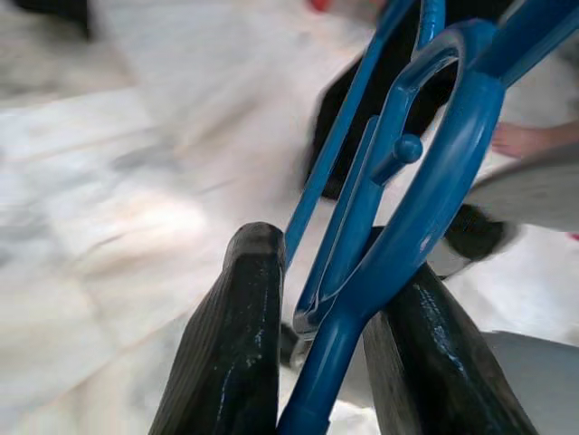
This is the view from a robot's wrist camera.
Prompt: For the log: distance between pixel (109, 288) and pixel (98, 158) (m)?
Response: Around 0.279 m.

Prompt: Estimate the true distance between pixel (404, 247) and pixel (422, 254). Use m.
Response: Around 0.004 m.

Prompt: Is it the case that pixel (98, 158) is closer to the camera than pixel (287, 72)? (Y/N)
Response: Y.

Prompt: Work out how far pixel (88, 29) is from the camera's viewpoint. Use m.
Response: Around 0.798 m.

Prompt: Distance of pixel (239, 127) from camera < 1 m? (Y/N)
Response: Y.

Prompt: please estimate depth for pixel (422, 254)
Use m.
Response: Around 0.065 m.

